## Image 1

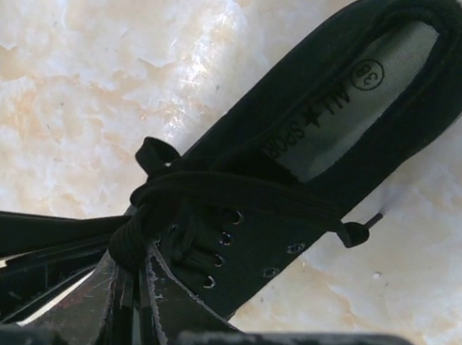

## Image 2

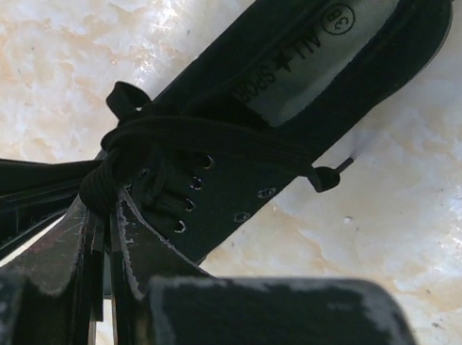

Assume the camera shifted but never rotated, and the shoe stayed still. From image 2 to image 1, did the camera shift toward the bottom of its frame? No.
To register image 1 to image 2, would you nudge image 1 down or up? Up.
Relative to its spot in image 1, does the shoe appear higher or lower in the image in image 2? Higher.
